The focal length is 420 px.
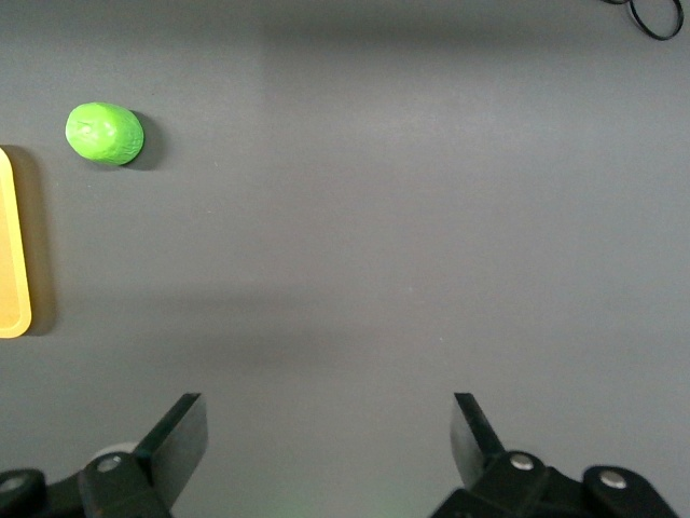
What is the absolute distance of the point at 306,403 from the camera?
24.25 inches

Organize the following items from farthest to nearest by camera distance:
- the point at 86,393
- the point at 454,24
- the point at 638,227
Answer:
1. the point at 86,393
2. the point at 638,227
3. the point at 454,24

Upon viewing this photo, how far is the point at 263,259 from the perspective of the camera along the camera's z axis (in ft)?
1.883

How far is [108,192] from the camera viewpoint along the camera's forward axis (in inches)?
21.95

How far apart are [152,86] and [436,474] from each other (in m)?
0.682

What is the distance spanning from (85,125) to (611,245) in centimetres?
68.1

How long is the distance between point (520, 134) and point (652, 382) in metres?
0.415

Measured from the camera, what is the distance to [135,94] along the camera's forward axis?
53.3 cm

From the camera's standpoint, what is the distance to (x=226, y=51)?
522mm

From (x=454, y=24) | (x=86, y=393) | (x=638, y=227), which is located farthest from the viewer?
(x=86, y=393)

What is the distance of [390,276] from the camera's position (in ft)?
1.894

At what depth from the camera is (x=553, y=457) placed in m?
0.632

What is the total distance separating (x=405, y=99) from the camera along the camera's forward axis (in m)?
0.532

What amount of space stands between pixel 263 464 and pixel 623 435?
1.798 feet

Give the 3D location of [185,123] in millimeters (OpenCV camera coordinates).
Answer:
(-210, -178, 539)

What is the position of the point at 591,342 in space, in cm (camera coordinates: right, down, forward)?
(35.0, 11.8, 59.5)

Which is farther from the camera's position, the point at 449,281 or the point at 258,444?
the point at 258,444

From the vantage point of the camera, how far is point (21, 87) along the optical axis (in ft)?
1.745

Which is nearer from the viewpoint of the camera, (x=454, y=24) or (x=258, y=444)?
(x=454, y=24)

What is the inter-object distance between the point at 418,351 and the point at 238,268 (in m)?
0.280

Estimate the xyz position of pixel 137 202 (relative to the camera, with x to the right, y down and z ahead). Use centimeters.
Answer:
(-28.4, -7.9, 56.0)

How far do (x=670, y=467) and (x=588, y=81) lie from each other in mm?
586
